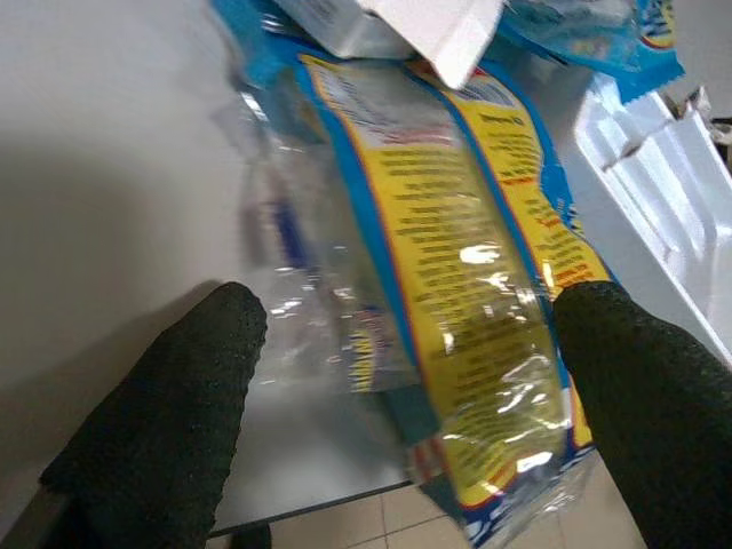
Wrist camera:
what's the real distance the point at (353,110) to the point at (692,255)
Options: 46.2 centimeters | 21.7 centimeters | 14.9 centimeters | 31.7 centimeters
21.7 centimeters
what's the real distance the point at (221,343) to the point at (141,58)
Options: 5.2 centimeters | 3.6 centimeters | 7.5 centimeters
7.5 centimeters
what's the real distance the point at (158,127) to the point at (612,125)
Options: 20.6 centimeters | 33.8 centimeters
20.6 centimeters
I want to know how far the point at (692,255) is from the camera.
Options: 24.4 centimeters | 13.4 centimeters
24.4 centimeters
When you look at this photo, can you tell me which of the two, the point at (353,110) or the point at (612,125), is positioned farther away from the camera that took it?
Options: the point at (353,110) | the point at (612,125)
the point at (612,125)
